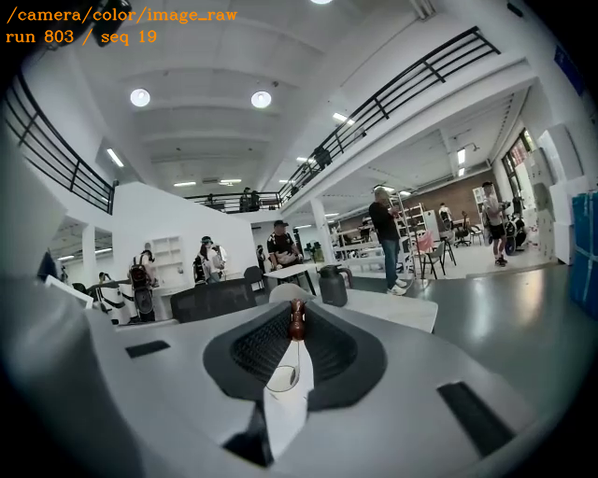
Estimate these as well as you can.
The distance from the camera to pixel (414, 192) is 15.5 feet.
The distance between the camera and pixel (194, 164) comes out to 17.0 feet.
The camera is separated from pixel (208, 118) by 11.5 feet.
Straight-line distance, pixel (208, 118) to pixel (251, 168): 11.3 feet.
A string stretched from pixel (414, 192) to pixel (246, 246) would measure 21.4 feet.
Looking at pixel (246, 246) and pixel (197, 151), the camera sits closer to pixel (246, 246).
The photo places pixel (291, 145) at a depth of 15.2 feet.
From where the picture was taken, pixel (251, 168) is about 22.6 feet away.
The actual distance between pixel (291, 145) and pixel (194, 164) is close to 15.0 feet.
